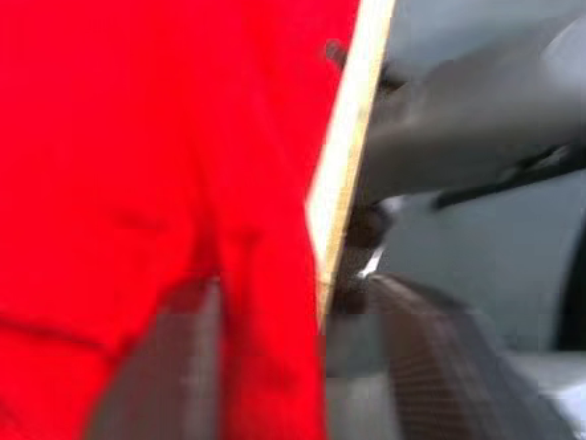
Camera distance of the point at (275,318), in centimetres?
8.8
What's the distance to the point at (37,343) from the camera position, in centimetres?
8.4
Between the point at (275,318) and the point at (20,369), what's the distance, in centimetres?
4.4
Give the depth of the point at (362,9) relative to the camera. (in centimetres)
14.7
